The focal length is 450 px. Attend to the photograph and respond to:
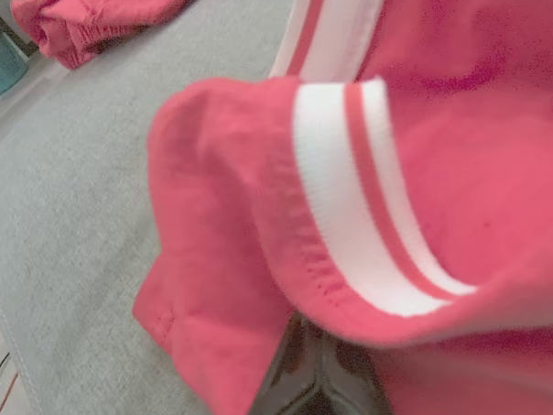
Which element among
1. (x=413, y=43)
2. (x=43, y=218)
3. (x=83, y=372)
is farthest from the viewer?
(x=43, y=218)

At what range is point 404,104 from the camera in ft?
0.415

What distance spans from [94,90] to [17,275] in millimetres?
154

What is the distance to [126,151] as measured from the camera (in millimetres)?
266

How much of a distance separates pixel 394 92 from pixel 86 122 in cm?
25.7

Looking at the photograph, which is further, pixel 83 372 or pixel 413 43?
pixel 83 372

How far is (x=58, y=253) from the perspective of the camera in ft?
0.820

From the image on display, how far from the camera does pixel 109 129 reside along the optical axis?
0.298m

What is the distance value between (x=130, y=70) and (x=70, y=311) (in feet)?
0.624

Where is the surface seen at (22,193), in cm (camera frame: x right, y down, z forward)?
(-17.1, -0.8, 32.3)

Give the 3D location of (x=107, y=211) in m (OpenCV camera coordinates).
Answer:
(-0.086, 0.003, 0.240)

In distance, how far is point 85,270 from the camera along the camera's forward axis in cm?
22.5

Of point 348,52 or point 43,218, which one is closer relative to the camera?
point 348,52

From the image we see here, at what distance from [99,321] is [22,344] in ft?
0.201

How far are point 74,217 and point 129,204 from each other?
1.89 inches

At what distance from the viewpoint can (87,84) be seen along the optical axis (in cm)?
37.5

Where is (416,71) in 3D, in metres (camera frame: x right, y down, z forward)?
(0.037, -0.036, 0.124)

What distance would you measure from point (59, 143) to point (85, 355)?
0.190m

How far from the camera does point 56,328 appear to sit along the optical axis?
0.716 ft

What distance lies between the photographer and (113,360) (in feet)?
0.589

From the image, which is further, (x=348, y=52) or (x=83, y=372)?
(x=83, y=372)

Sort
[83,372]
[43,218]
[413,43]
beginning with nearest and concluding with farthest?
1. [413,43]
2. [83,372]
3. [43,218]

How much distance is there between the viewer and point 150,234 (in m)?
0.205
